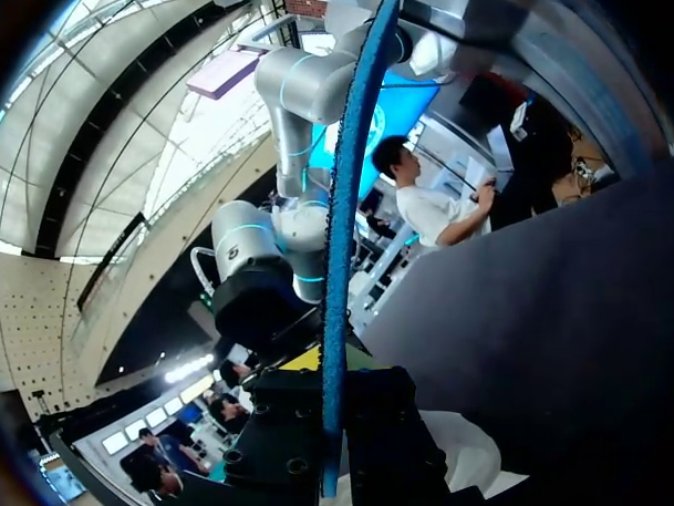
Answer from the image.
depth of the insole located at x=340, y=262: 60mm
farther from viewpoint the spot at x=169, y=334 vs the spot at x=204, y=92: the spot at x=169, y=334
the spot at x=337, y=358 z-depth: 61mm
depth reading for the spot at x=169, y=351: 5137mm
